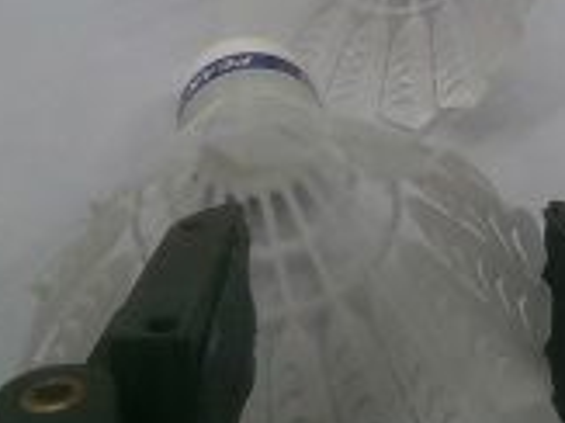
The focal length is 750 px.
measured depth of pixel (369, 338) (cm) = 10.4
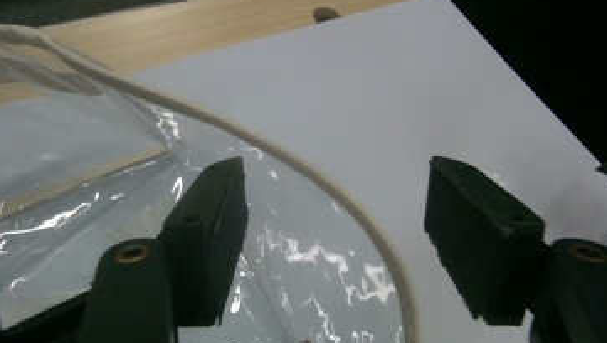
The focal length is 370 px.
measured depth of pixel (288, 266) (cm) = 34.2
